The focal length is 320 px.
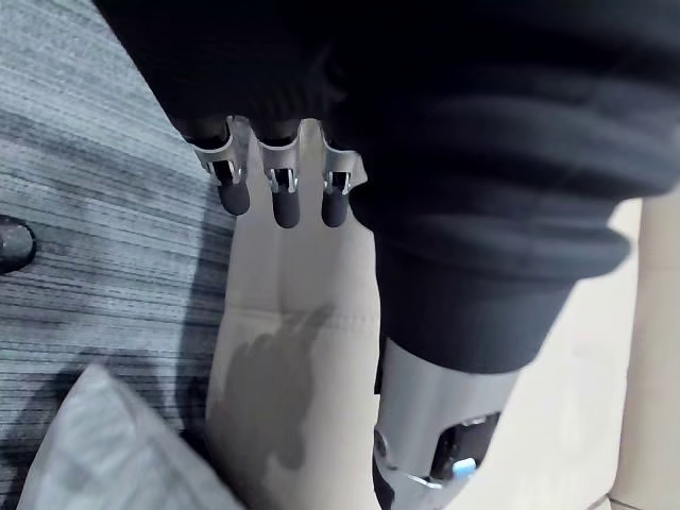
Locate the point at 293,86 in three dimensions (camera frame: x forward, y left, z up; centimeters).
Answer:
(6.9, 1.2, 3.8)

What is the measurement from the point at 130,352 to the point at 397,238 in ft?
1.904

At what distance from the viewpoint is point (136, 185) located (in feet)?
1.663

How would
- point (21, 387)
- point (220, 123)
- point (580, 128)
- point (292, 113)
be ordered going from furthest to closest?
1. point (21, 387)
2. point (220, 123)
3. point (292, 113)
4. point (580, 128)

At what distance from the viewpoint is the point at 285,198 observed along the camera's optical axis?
0.601ft

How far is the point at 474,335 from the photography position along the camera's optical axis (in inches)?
2.41

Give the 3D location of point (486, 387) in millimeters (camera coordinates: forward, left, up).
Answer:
(66, -28, -25)

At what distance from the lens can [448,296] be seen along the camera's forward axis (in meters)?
0.060

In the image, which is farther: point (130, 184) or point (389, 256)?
point (130, 184)

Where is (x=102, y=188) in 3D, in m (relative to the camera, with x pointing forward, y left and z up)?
(0.480, 0.367, 0.114)

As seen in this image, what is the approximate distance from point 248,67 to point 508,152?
5.4 cm

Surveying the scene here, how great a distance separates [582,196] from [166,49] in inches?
3.21

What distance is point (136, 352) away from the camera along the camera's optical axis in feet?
1.664

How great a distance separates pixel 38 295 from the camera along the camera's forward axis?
437mm

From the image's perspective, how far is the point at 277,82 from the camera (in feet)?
0.227

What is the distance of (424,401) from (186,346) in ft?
1.894

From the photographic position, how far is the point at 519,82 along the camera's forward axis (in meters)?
0.045

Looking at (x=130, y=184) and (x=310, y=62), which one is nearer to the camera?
(x=310, y=62)

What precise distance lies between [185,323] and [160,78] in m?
0.555

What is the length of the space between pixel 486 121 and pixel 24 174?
1.971 ft

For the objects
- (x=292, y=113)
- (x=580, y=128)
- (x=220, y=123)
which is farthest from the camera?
(x=220, y=123)

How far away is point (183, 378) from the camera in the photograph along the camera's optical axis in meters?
0.548
